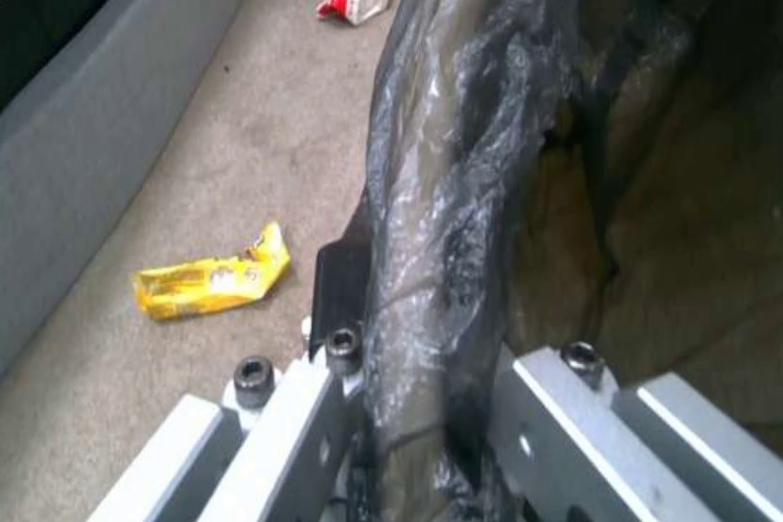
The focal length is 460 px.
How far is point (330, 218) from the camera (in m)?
0.647
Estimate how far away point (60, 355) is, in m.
0.568
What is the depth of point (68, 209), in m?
0.588
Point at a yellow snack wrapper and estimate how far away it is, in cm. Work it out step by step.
Location: (213, 285)
Opposite edges: (140, 308), (288, 252)
Size in the image = sqrt((288 - 140)^2 + (308 - 252)^2) = 158 px
Physical size: about 18.4 cm
Distance = focal length * physical size / size in the image = 460 * 18.4 / 158 = 53.6 cm
